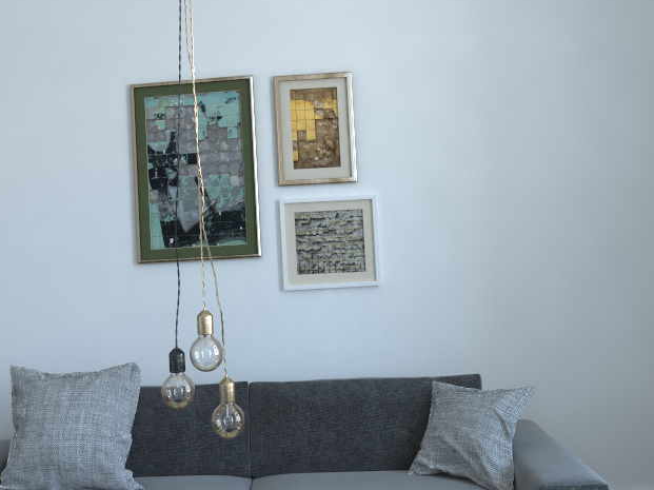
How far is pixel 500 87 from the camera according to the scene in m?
4.17

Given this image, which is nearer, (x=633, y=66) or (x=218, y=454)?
(x=218, y=454)

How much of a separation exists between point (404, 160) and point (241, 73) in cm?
83

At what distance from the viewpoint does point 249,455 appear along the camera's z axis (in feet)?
12.3

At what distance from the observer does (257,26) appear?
4.15 meters

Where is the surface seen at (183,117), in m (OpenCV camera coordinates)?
(-0.65, -0.58, 4.14)

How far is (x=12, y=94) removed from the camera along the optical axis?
4132 mm

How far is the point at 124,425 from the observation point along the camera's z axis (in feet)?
11.8

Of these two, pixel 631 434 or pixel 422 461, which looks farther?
pixel 631 434

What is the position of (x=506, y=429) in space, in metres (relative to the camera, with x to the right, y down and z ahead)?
(0.64, 0.66, 3.44)

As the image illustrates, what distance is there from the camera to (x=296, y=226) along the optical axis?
4.16 metres

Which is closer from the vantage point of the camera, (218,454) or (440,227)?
(218,454)

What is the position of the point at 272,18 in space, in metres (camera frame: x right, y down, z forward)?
(-0.25, -1.03, 4.15)

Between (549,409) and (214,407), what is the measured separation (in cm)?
149

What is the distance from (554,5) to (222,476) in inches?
98.0

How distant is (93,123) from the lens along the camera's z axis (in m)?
4.14

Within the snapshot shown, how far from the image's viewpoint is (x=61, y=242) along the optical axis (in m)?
4.14

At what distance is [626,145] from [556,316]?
0.81m

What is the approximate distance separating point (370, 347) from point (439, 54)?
1344mm

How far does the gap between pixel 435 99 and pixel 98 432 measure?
2030 mm

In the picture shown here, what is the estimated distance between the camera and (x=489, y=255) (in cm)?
418
